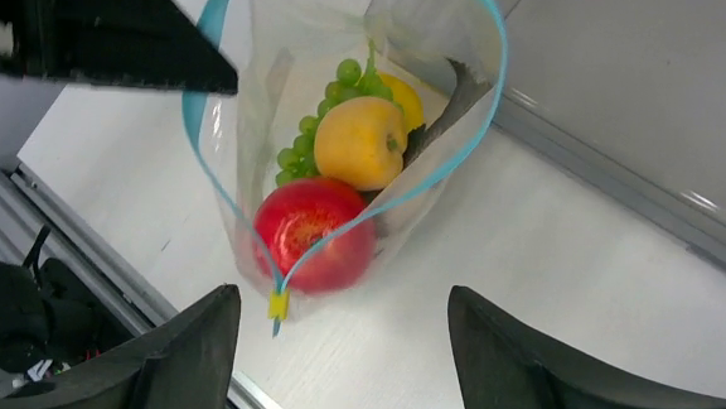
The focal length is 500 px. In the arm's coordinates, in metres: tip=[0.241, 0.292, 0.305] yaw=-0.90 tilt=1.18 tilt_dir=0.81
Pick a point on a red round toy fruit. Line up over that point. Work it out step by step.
Red round toy fruit: at (308, 208)
Where the gripper would land: (458, 348)
Offset right in the picture ≈ -0.059 m
Offset up in the picture ≈ 0.069 m
Picture right, in the arm's axes = (cos(yaw), sin(yaw)) = (cos(-0.90), sin(-0.90)) = (0.622, -0.783)
Picture up, in the arm's axes = (-sin(yaw), cos(yaw)) = (0.783, 0.622)
Move = offset right × picture right + offset up × picture up = -0.059 × (0.622, -0.783) + 0.069 × (0.783, 0.622) = (0.017, 0.089) m
Goal = tip + move = (0.241, 0.292) + (0.017, 0.089) = (0.258, 0.381) m
Length of the move = √(0.017² + 0.089²) = 0.091 m
Lined up already (within 0.02 m)? 0.091 ≥ 0.02, so no
